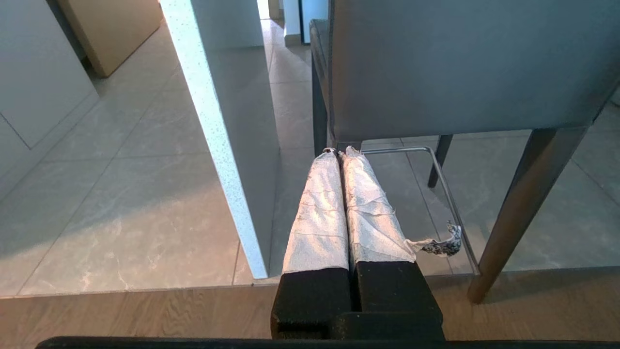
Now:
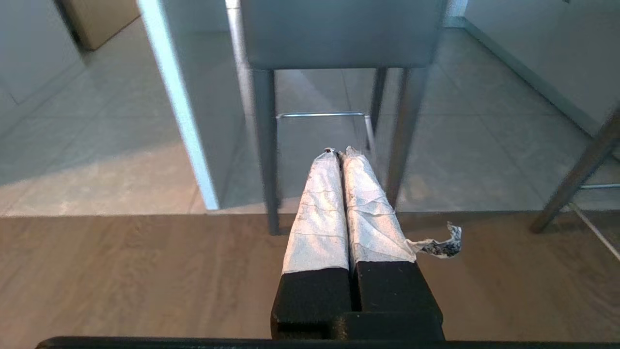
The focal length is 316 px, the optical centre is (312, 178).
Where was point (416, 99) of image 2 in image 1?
[559, 166]
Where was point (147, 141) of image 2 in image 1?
[174, 187]
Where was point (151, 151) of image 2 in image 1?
[180, 200]
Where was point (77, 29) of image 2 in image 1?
[89, 56]
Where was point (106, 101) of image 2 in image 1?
[124, 138]
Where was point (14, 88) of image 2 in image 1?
[26, 132]
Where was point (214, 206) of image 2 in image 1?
[261, 273]
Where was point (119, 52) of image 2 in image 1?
[133, 77]
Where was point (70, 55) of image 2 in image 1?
[83, 86]
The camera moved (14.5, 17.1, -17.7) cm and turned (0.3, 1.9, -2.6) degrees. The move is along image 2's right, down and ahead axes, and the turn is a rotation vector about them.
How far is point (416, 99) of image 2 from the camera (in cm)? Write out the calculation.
Same point in image 1: (559, 166)
Lens distortion: small
Without the rotation = (559, 166) rotated by (-0.3, -1.9, 2.6) degrees = (543, 179)
Shift in x = 543 − 416 = 127 px
Pixels from centre = 543 − 312 = 231 px
Depth = (focal length × move right − pixels from centre × move ahead) ÷ shift = (316 × 14.5 − 231 × (-17.7)) ÷ 127 = (4582 − (-4088.7)) ÷ 127 = 8670.7 ÷ 127 = 68.3 cm
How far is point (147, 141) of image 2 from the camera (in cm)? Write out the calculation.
Same point in image 1: (174, 187)
Lens distortion: small
Without the rotation = (174, 187) rotated by (-0.3, -1.9, 2.6) degrees = (161, 182)
Shift in y = 182 − 141 = 41 px
Pixels from centre = 182 − 178 = 4 px
Depth = (focal length × move down − pixels from centre × move ahead) ÷ shift = (316 × 17.1 − 4 × (-17.7)) ÷ 41 = (5403.6 − (-70.8)) ÷ 41 = 5474.4 ÷ 41 = 133.5 cm
